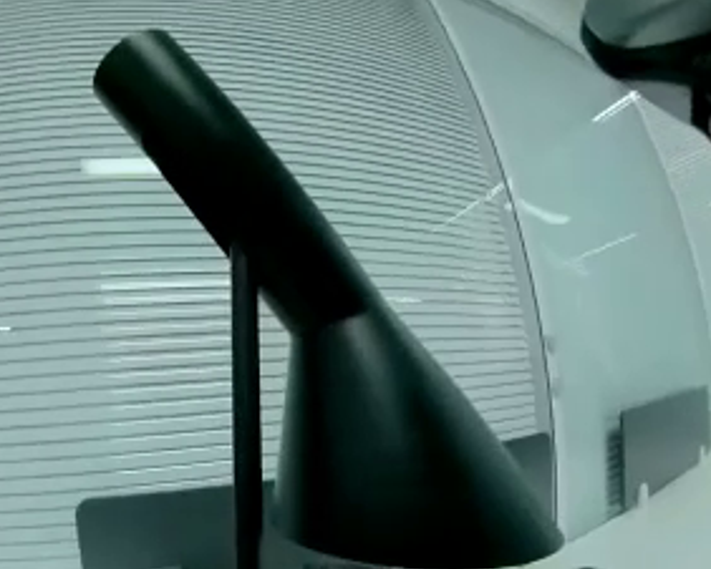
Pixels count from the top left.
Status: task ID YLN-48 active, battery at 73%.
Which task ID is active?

YLN-48

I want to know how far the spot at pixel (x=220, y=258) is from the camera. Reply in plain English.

Somewhere near 539 millimeters.

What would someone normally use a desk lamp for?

Lighting up a work area.

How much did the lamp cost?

The photo doesn't show its price.

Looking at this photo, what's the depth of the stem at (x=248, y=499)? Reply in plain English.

99 millimeters, roughly.

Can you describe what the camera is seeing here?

A black desk lamp with a tilted, cone-shaped head on a thin upright pole fills the middle of the view. Behind it are glass walls or windows with horizontal lines like blinds, streaks of reflected light and some dark grey panels. The picture has a greenish tint and the lines look curved.

